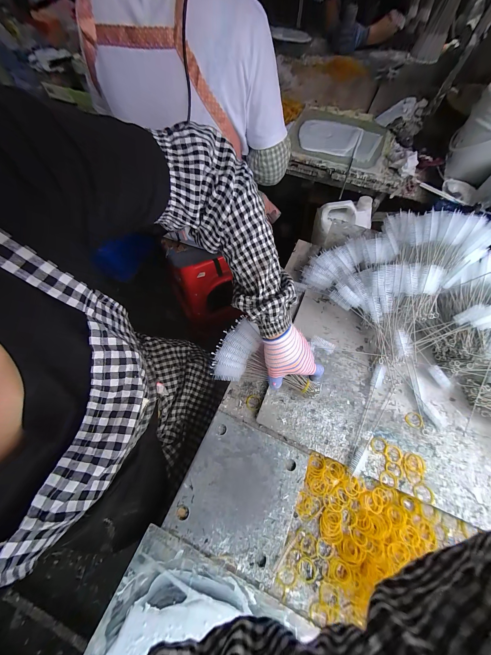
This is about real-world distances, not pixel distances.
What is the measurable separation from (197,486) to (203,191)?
45.9 cm

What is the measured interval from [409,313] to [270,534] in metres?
0.473

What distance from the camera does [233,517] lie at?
37.6 cm

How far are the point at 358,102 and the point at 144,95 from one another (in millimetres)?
1160

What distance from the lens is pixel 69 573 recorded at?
0.812 metres

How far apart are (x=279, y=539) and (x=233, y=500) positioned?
9.2 cm

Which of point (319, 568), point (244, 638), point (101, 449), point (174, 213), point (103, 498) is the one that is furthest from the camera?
point (103, 498)

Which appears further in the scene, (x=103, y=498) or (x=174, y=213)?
(x=103, y=498)

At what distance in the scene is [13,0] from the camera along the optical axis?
40.45 inches

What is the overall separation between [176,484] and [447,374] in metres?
0.589

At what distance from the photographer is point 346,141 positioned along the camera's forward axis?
0.778m

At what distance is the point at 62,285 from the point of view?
0.205 meters

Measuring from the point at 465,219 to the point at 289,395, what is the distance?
44.9cm

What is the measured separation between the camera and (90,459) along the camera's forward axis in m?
0.221

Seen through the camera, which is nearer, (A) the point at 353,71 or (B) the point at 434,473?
(B) the point at 434,473

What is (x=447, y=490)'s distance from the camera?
38.5 centimetres

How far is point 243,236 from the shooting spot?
11.74 inches

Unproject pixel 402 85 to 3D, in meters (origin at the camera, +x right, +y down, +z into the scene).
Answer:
(0.688, -1.058, 0.990)

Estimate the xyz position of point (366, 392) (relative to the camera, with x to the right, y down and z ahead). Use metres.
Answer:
(0.244, 0.132, 0.455)

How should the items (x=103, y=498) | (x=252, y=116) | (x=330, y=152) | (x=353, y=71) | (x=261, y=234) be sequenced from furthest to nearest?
1. (x=353, y=71)
2. (x=330, y=152)
3. (x=252, y=116)
4. (x=103, y=498)
5. (x=261, y=234)

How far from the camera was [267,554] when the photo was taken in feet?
1.176

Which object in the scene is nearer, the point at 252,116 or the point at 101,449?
the point at 101,449

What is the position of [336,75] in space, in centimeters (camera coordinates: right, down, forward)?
(41.0, -113.9, 102.4)
